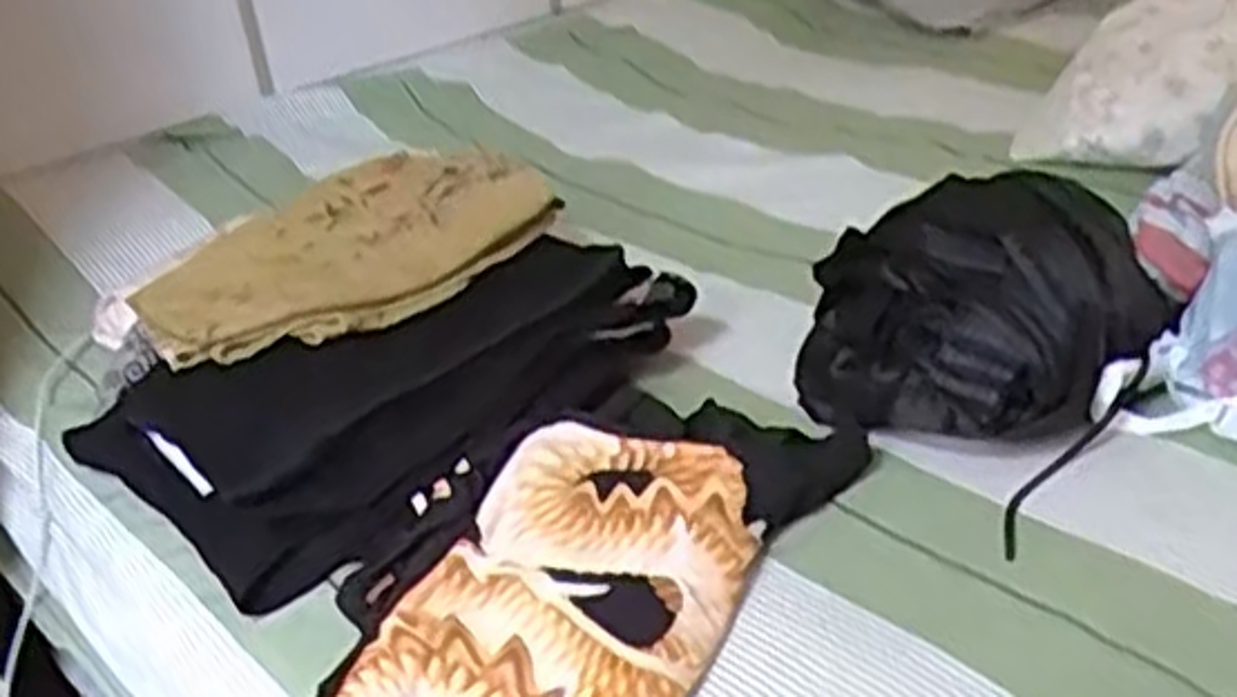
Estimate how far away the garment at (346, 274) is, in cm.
88.5
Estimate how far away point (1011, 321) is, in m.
0.719
